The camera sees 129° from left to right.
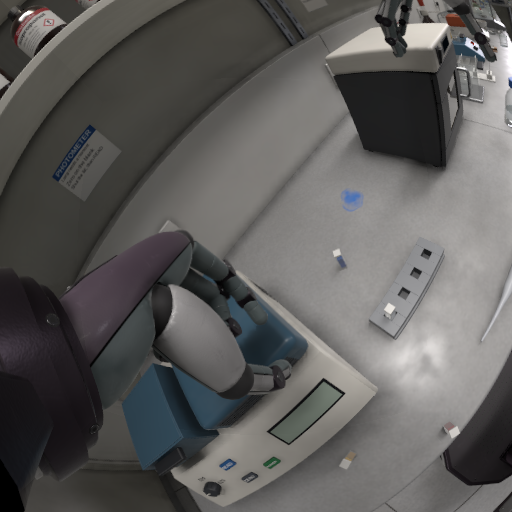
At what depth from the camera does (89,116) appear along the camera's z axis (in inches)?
13.72

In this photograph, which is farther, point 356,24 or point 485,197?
point 356,24

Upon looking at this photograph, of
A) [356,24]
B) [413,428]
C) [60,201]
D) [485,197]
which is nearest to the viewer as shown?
[413,428]

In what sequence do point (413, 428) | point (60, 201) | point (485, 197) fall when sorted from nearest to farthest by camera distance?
point (413, 428) → point (485, 197) → point (60, 201)

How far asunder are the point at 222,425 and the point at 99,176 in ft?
1.828

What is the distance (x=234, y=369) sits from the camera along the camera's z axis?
0.091m

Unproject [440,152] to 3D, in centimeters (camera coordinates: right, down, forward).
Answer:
(38.6, -21.7, 33.1)

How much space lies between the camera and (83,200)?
16.70 inches

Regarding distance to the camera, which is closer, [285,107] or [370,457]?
[370,457]

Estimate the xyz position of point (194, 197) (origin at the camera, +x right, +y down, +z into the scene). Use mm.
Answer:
(-145, -138, 512)

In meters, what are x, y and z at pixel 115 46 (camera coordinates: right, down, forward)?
(-0.325, -0.485, 0.291)

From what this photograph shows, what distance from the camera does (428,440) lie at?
0.593 ft

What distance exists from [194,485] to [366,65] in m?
0.843

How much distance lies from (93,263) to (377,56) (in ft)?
2.363

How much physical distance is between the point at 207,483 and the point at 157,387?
20.5 centimetres

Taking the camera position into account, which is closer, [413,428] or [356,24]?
[413,428]

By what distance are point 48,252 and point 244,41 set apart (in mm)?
778

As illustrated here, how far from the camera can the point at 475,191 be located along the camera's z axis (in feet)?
0.972

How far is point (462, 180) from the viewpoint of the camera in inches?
12.73

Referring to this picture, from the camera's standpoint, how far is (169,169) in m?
0.450

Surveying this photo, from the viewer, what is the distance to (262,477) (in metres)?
0.246

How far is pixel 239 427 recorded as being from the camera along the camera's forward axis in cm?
26.6

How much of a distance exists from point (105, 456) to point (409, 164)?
206.8cm
